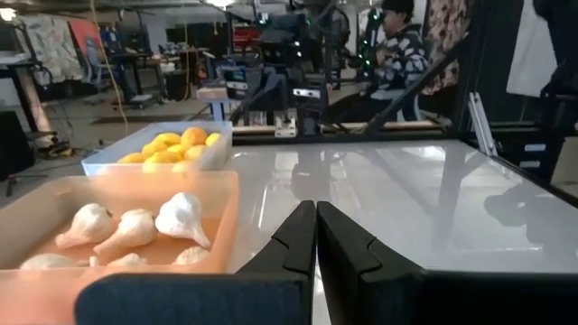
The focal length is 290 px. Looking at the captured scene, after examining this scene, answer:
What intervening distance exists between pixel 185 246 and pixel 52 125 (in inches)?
173.13

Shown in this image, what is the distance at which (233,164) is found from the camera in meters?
0.590

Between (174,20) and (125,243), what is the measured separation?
16.424 ft

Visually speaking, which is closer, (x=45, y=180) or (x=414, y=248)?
(x=414, y=248)

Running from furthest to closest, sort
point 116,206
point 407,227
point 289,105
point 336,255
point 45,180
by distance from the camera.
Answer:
point 45,180, point 289,105, point 116,206, point 407,227, point 336,255

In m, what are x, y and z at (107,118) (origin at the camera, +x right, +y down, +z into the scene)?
(-2.759, -0.695, 4.357)

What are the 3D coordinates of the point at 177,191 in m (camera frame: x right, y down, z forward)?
(-0.155, 0.037, 0.399)

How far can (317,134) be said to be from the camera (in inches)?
27.34

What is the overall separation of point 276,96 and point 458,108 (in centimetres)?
45.6

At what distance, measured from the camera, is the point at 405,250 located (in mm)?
331

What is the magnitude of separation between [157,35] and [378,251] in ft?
17.430

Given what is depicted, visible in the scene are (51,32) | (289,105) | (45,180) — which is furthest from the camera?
(51,32)

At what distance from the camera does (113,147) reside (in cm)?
51.4

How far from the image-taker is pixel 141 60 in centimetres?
455.6

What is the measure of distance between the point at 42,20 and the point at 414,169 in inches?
202.97

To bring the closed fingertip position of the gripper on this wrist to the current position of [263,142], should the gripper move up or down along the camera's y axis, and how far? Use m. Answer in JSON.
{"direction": "up", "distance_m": 0.073}

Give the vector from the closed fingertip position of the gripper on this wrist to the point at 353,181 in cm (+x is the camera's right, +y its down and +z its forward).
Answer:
(9.7, 0.8, 39.0)

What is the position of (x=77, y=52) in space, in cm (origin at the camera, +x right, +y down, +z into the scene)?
(-311.4, -163.5, 421.7)

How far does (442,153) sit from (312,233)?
0.609 m

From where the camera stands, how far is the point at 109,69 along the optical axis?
444.4cm

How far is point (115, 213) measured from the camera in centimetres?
40.7

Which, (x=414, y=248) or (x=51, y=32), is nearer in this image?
(x=414, y=248)

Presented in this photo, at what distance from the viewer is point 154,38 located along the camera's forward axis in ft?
14.811

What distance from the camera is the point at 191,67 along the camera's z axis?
475.9cm

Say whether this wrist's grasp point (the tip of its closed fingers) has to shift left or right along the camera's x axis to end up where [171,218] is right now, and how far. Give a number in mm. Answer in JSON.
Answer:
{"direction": "left", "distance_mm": 148}

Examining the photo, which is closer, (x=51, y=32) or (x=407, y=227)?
(x=407, y=227)

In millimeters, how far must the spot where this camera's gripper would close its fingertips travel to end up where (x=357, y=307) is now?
50
